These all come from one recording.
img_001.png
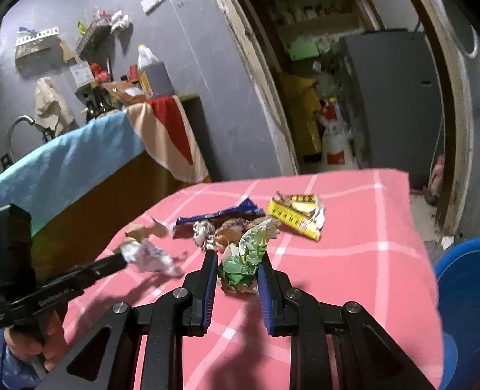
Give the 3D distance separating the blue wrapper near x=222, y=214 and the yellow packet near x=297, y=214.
9.9 cm
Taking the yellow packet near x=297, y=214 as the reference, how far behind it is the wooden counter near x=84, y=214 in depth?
9.2 cm
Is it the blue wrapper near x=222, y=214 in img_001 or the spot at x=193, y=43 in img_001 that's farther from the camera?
the spot at x=193, y=43 in img_001
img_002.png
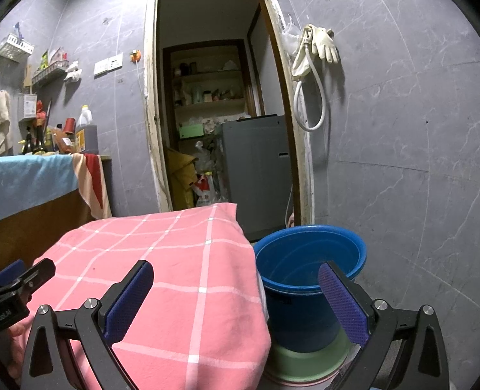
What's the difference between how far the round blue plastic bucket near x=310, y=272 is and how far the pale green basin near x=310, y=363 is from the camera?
17.0 cm
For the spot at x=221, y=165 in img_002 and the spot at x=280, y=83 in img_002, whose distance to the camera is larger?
the spot at x=221, y=165 in img_002
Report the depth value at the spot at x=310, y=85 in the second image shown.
86.7 cm
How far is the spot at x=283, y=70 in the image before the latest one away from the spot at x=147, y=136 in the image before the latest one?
151.1 cm
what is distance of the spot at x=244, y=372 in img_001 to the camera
9.4 cm
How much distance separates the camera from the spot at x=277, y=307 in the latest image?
34.7 cm
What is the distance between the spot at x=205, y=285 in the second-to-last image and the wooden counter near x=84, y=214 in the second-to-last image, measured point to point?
36.4 cm
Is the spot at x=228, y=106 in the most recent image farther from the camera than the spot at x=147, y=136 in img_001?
yes
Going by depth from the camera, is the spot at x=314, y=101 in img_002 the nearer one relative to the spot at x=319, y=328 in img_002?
no
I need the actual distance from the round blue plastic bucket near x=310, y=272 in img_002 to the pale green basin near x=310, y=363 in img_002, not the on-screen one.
27.9 cm
